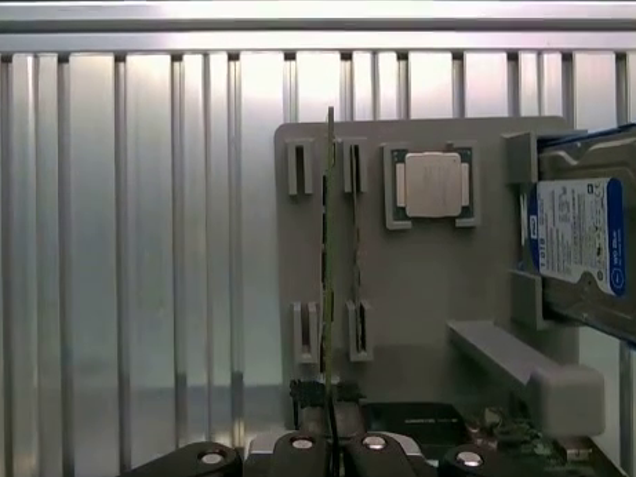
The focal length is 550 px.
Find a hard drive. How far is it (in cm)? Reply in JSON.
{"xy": [621, 230], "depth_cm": 26.2}
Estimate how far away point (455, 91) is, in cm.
39.0
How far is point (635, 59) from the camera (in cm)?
39.1
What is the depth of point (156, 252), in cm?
37.9
